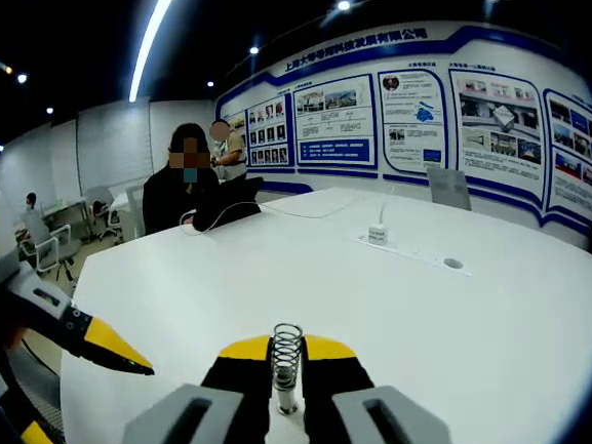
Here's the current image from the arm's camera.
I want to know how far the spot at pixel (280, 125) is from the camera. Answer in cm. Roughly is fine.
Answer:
approximately 300 cm
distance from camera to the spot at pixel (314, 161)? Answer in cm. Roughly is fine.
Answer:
approximately 277 cm
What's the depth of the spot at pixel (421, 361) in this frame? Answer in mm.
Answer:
approximately 154 mm
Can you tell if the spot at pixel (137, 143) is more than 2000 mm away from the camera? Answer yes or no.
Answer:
yes
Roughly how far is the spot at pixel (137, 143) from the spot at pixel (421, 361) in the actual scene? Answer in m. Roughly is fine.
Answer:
approximately 4.84 m
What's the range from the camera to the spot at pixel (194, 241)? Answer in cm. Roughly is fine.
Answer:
approximately 49 cm
